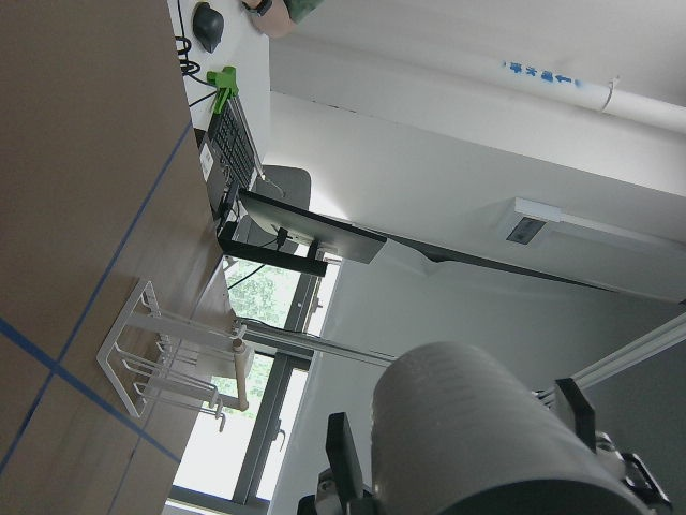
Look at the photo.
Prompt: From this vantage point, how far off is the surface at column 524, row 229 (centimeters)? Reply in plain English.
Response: The surface at column 524, row 229 sits 264.1 cm from the camera.

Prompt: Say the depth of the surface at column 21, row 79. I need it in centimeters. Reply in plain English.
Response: From the viewpoint of this photo, the surface at column 21, row 79 is 39.0 cm away.

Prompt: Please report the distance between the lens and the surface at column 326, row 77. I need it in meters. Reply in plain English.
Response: The distance from the camera to the surface at column 326, row 77 is 2.384 m.

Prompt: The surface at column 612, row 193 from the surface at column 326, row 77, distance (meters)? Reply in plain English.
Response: From the surface at column 612, row 193 to the surface at column 326, row 77 it is 1.476 m.

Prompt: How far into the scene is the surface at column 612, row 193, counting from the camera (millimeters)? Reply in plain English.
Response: The z-distance from the camera to the surface at column 612, row 193 is 2381 mm.

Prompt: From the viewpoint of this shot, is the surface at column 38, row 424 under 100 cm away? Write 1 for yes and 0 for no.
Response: 1

